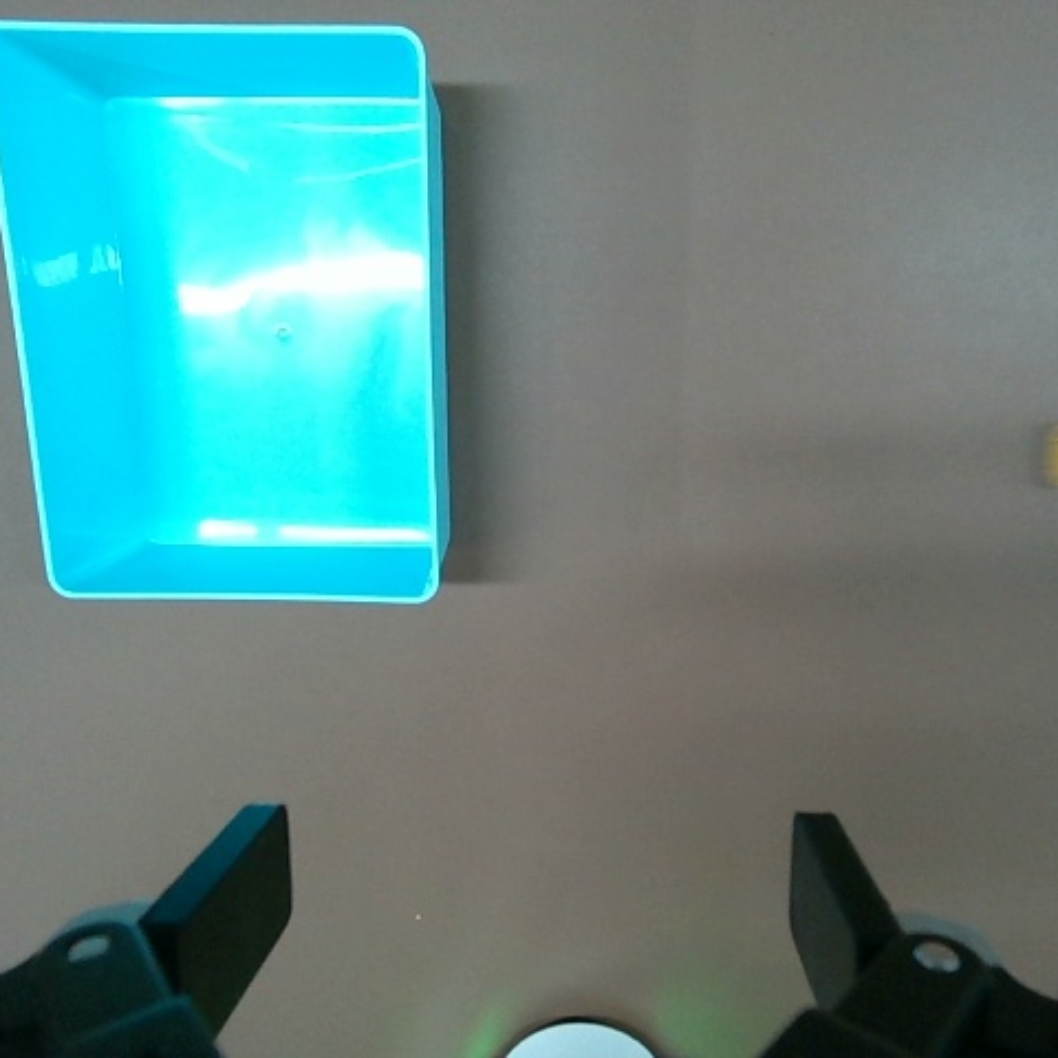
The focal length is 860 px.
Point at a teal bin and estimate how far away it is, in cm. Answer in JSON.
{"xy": [219, 192], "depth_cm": 56.4}
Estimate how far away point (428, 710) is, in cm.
64.4
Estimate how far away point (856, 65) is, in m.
0.547
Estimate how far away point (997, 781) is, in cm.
65.8
